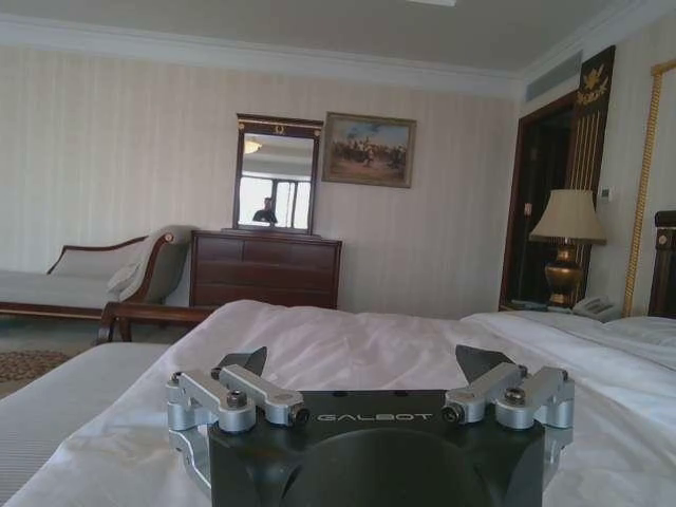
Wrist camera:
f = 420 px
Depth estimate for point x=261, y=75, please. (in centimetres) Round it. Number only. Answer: 353
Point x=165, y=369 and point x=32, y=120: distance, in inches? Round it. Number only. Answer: 140
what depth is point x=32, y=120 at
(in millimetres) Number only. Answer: 3393
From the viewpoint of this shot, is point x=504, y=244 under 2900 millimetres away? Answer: no
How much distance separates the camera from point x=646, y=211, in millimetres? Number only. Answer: 2230
